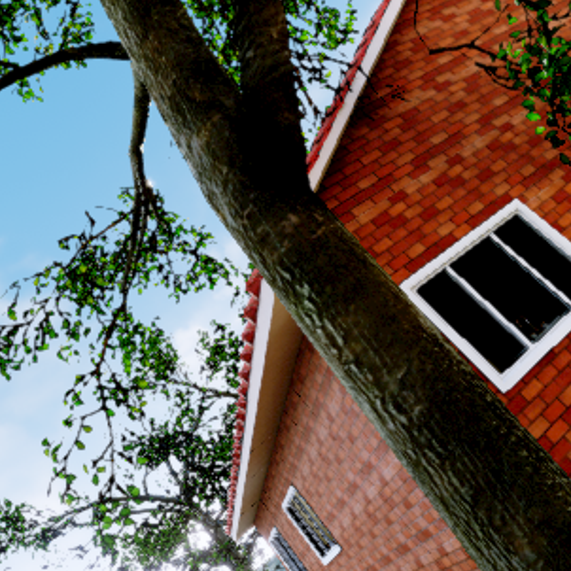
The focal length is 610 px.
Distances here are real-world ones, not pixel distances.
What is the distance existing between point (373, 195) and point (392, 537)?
4861mm

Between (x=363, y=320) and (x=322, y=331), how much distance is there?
0.75ft

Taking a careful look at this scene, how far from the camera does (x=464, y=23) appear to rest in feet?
28.4

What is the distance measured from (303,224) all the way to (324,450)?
6.49 metres

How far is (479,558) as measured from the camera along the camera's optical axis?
9.47ft

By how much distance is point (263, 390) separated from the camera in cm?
800

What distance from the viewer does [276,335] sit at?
22.1ft

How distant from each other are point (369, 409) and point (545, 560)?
3.14ft

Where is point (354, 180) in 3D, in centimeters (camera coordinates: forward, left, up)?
(686, -80, 124)

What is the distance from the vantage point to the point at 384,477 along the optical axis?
7.71m

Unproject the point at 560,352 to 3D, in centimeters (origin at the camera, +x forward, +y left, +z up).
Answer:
(597, -269, -62)

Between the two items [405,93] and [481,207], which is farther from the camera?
[405,93]

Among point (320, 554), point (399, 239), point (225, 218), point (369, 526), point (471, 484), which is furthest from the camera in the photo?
point (320, 554)

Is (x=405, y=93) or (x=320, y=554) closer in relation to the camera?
(x=405, y=93)

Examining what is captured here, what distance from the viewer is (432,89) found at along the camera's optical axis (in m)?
7.81

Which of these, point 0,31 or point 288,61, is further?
point 0,31

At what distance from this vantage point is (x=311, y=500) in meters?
11.1

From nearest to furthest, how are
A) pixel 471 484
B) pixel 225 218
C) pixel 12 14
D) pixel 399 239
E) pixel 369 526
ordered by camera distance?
pixel 471 484
pixel 225 218
pixel 399 239
pixel 369 526
pixel 12 14

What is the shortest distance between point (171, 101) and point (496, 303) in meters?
4.26

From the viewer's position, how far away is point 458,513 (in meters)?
2.82

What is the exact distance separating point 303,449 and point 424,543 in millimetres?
2572

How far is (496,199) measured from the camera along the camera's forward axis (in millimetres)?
6919

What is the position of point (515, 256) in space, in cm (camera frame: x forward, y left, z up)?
(653, -249, 35)
